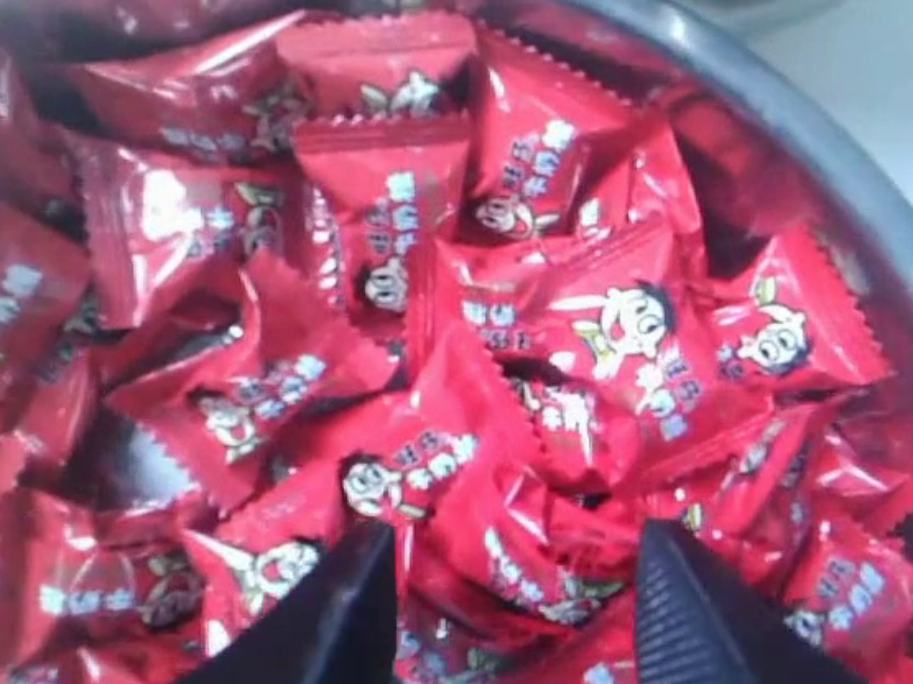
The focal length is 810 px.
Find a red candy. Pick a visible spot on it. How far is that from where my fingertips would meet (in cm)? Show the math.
Where the fingertips would meet: at (520, 573), depth ≈ 12.0 cm
Red candy: at (367, 66), depth ≈ 12.8 cm
Ahead = object depth - fingertip depth = 12.8 - 12.0 = 0.8 cm
Right of the fingertips ≈ -2.4 cm
Down from the fingertips ≈ -7.8 cm
Distance = √(ahead² + right² + down²) = √(0.8² + (-2.4)² + (-7.8)²) = 8.2 cm
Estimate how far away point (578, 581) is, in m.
0.128
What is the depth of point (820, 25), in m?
0.172
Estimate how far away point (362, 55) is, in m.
0.128
